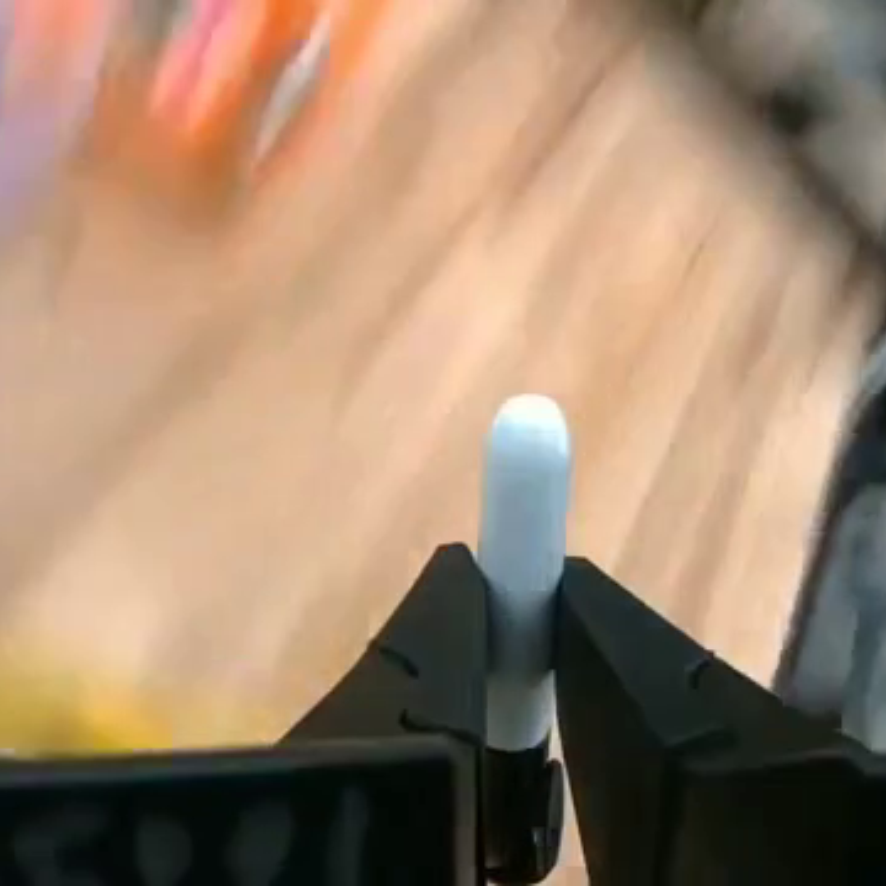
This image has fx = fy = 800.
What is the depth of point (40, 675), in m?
0.29
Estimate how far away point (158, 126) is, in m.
0.38
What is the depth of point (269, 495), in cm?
35.7
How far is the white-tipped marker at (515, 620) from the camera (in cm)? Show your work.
Physical size ≈ 4.2 cm
Opposite edges: (505, 749), (533, 393)
Size in pixels = √((533 − 505)² + (749 − 393)²) = 357 px
Distance = focal length × physical size ÷ size in pixels = 800 × 4.2 ÷ 357 = 9.4 cm
